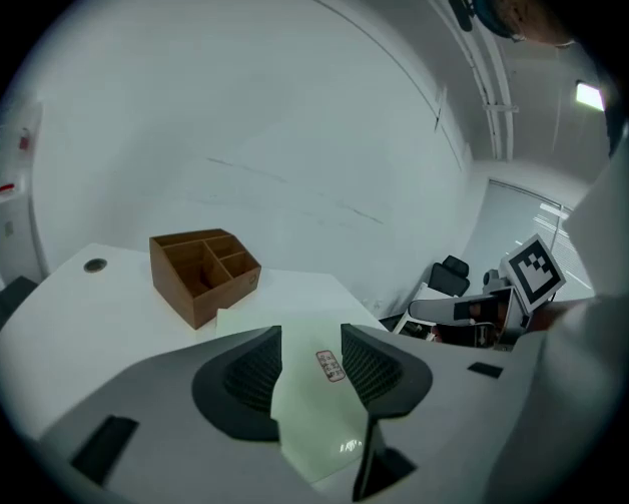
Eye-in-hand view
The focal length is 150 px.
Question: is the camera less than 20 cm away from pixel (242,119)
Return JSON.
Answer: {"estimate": false}

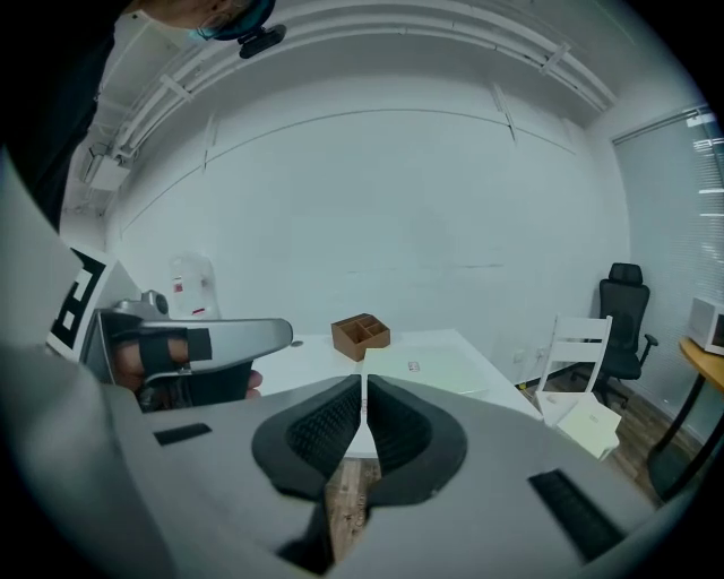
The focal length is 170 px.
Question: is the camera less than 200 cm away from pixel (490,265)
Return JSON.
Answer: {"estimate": true}

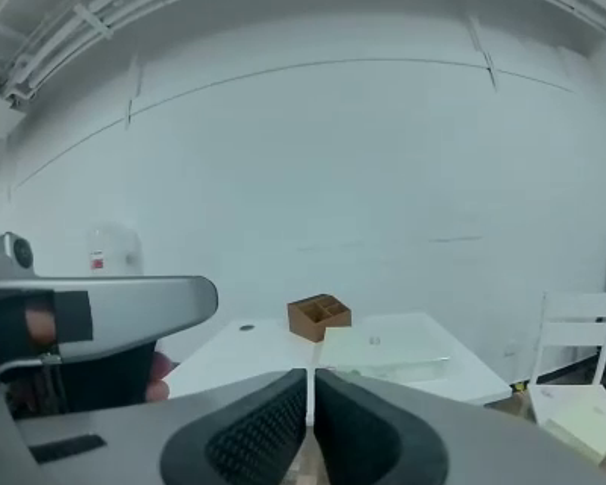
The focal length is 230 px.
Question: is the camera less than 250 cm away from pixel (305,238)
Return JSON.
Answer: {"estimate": true}

